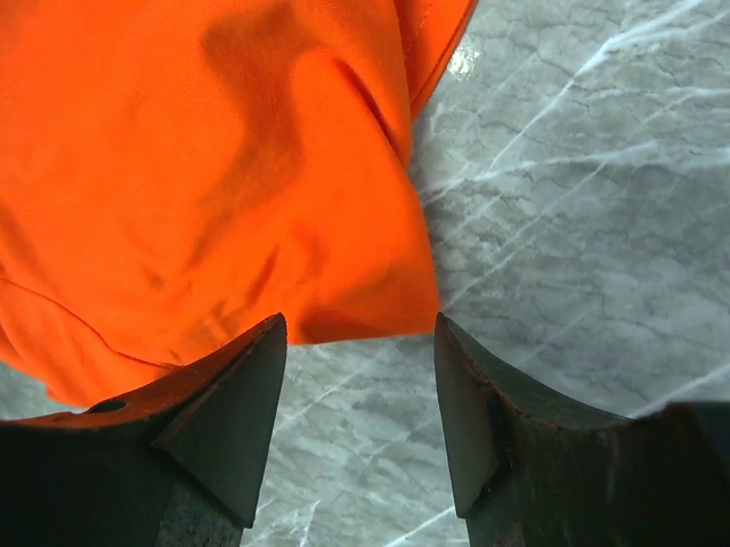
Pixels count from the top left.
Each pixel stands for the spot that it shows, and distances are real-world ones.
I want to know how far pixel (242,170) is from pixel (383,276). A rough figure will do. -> 6cm
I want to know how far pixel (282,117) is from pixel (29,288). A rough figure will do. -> 17cm
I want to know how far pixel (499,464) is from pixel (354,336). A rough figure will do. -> 10cm
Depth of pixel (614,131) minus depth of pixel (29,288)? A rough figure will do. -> -8cm
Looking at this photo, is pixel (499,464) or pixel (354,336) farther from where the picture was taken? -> pixel (354,336)
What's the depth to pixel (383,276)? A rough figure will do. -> 16cm
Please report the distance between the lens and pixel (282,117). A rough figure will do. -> 15cm
